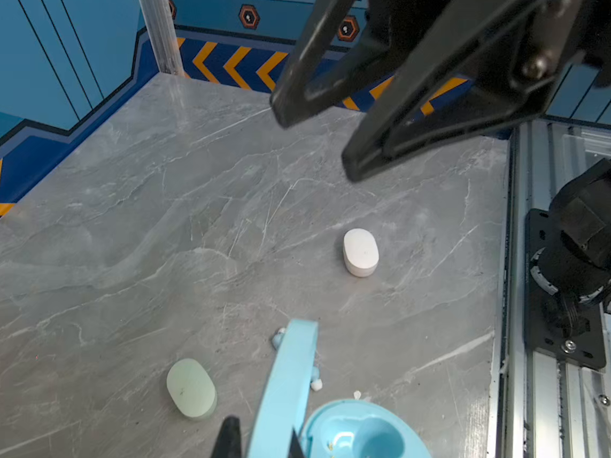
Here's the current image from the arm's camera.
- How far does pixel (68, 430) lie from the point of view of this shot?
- 342 millimetres, roughly.
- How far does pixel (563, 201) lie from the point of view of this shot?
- 393 millimetres, roughly.
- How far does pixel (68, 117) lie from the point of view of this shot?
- 616 millimetres, roughly.
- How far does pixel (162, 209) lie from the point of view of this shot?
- 529 millimetres, roughly.
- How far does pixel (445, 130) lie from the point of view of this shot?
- 132 millimetres, roughly.
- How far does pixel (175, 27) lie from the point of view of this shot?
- 767 millimetres, roughly.
